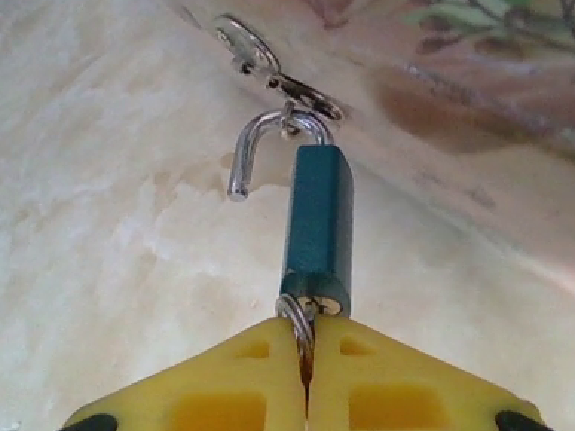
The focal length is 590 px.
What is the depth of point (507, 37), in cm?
7.1
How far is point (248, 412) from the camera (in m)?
0.07
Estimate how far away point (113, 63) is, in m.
0.33
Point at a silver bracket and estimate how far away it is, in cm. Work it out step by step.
Location: (256, 60)
Edge pixels: (214, 24), (322, 118)
Span in the image = sqrt((322 - 214)^2 + (118 - 24)^2) = 143 px
Actual span: about 3.3 cm
Depth = focal length * actual span / span in the image = 590 * 3.3 / 143 = 13.6 cm
